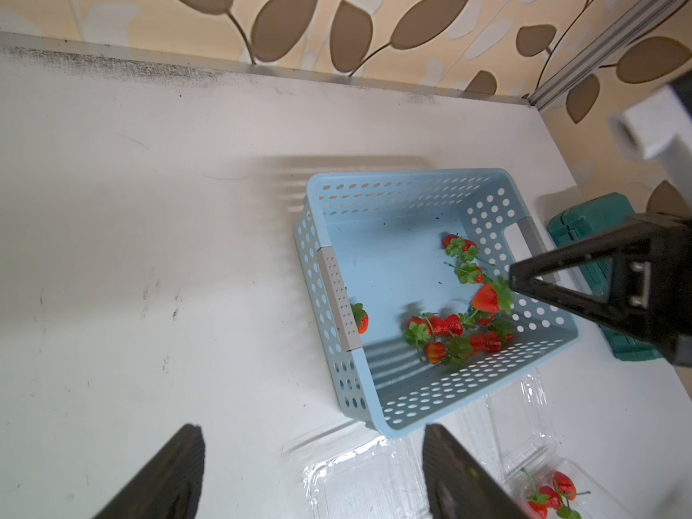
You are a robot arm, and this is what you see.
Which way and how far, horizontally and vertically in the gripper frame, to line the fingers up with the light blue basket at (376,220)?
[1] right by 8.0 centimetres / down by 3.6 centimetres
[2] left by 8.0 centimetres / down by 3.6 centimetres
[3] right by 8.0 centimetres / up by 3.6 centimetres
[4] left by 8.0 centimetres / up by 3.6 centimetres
[1]

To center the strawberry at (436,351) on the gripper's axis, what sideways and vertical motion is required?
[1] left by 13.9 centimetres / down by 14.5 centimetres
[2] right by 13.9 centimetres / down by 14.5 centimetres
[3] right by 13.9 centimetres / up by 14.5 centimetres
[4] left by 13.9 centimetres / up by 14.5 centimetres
[2]

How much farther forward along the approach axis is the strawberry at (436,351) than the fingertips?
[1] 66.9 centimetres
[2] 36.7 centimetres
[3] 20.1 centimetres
[3]

